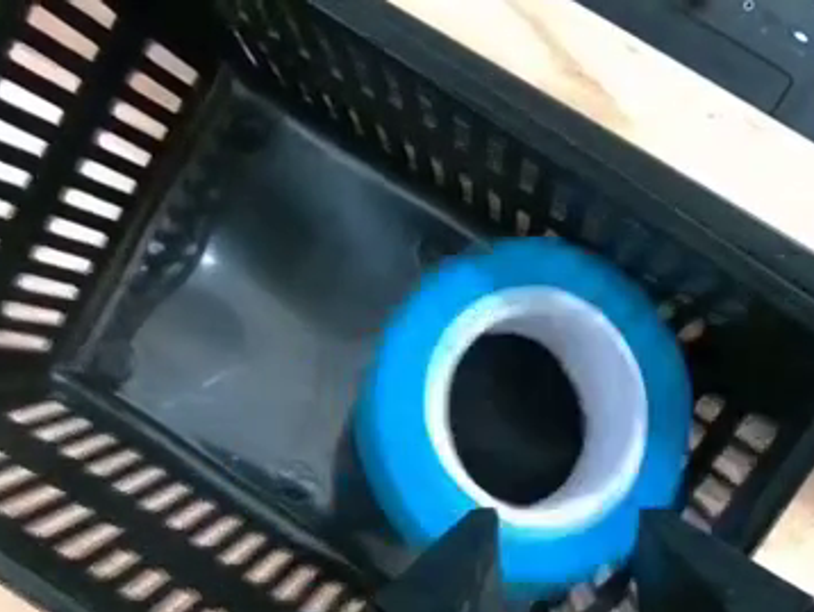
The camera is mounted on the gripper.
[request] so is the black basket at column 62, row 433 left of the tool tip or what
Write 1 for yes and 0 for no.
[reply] 1
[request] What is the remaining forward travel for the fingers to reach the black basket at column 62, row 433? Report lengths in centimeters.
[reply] 4.9 cm
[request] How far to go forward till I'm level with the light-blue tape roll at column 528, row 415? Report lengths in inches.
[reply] 2.3 in
